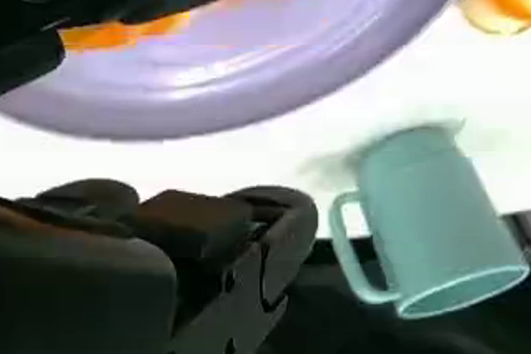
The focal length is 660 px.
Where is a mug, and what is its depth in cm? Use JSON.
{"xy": [450, 255], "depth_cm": 35.0}
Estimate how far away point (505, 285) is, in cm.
38.3
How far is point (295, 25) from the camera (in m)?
0.27
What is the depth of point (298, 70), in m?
0.29
